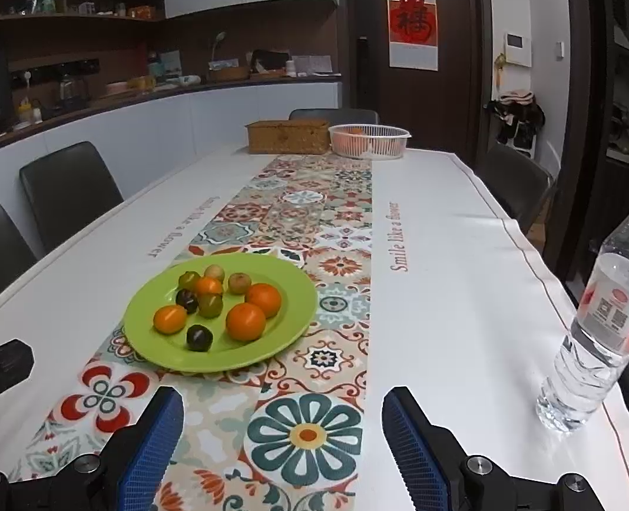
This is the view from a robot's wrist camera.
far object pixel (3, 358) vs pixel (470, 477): pixel (3, 358)
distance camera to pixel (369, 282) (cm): 45.8
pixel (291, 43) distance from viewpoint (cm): 200.2
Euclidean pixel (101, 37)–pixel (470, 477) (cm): 237.8
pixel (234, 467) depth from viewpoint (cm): 23.2
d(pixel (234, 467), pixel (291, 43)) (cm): 231.7
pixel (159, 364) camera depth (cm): 30.1
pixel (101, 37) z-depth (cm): 157.3
